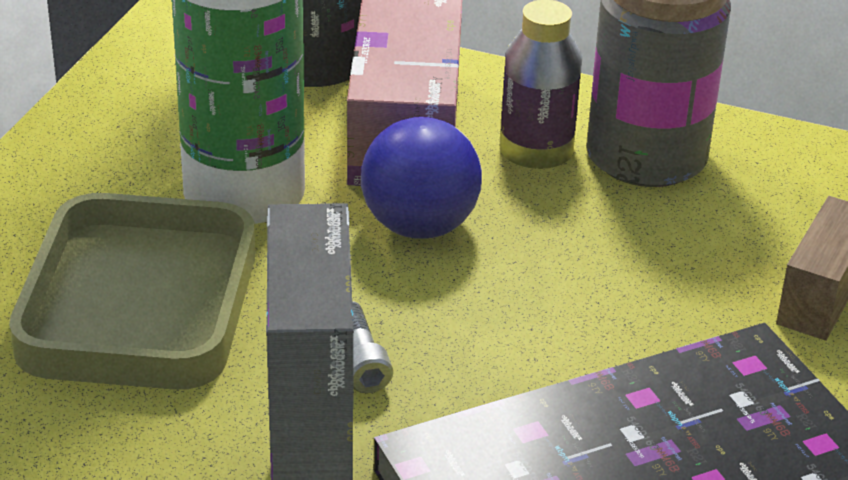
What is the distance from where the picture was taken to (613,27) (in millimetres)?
1092

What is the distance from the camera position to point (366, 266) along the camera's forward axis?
42.34 inches

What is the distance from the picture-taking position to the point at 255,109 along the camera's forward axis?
1056 millimetres

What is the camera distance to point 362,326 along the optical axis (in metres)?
1.003

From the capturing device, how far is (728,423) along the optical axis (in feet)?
3.083

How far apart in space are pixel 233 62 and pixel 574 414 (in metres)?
0.284

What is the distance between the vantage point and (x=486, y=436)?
927mm

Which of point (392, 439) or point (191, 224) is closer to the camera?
point (392, 439)

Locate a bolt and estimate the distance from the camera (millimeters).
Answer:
(368, 357), 972 millimeters

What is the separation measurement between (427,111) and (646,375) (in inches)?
9.22

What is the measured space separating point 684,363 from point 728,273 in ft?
0.396

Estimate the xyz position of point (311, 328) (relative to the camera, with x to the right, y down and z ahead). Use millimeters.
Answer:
(-48, 38, 776)

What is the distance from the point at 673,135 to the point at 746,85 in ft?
1.700

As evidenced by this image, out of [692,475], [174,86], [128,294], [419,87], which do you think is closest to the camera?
[692,475]

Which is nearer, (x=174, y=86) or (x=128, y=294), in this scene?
(x=128, y=294)

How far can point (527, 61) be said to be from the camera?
112.1 centimetres

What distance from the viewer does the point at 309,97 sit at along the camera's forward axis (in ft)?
4.005

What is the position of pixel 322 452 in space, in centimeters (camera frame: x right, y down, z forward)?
(-4.6, 9.6, 81.9)

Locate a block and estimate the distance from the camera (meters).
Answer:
(818, 274), 1.011 meters
